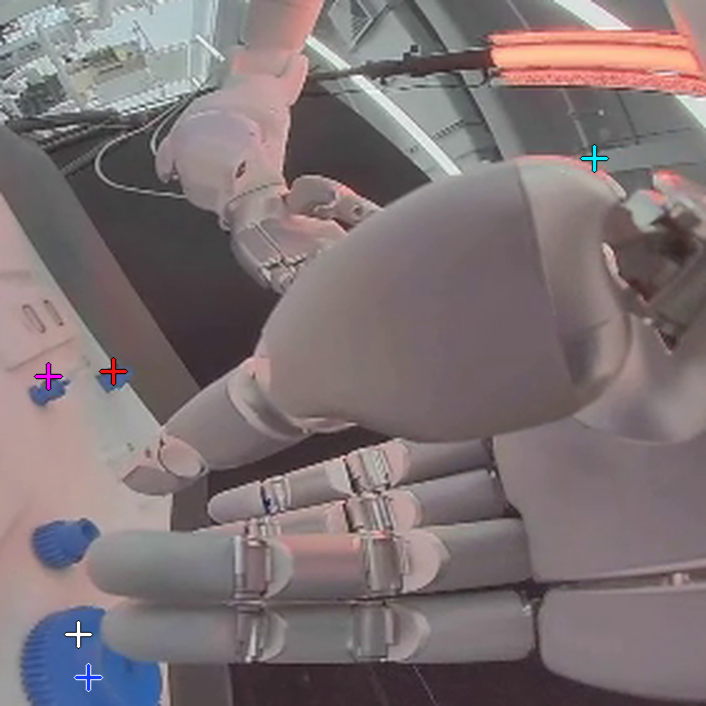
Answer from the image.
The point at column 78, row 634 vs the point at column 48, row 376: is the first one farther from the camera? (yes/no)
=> no
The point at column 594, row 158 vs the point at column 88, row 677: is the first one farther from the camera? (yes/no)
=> yes
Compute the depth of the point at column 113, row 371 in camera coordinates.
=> approx. 0.275 m
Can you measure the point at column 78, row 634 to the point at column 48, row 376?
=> approx. 0.176 m
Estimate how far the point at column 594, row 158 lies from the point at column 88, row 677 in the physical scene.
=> approx. 2.901 m
